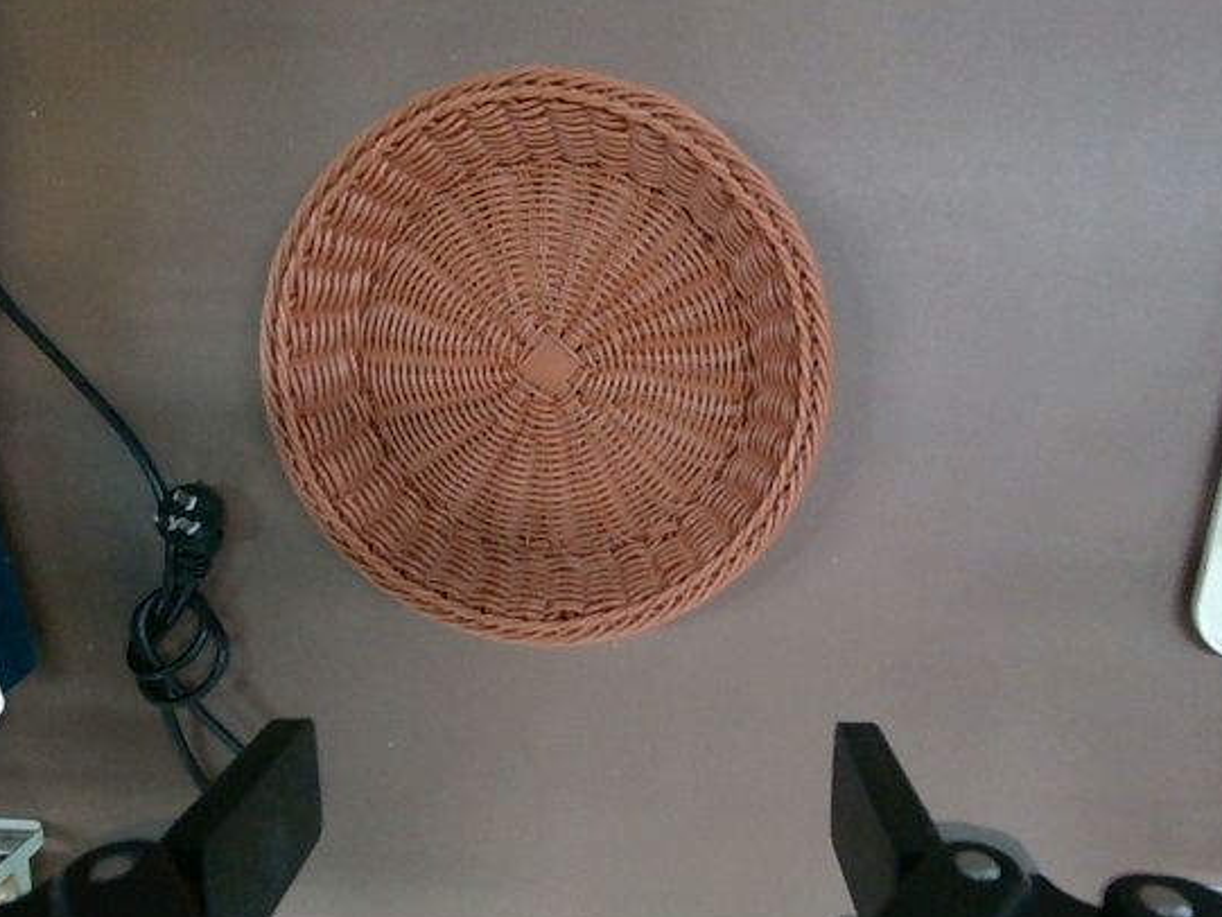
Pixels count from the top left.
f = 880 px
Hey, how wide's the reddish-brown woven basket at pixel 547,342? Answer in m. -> 0.29 m
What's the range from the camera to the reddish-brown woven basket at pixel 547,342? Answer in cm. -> 48 cm
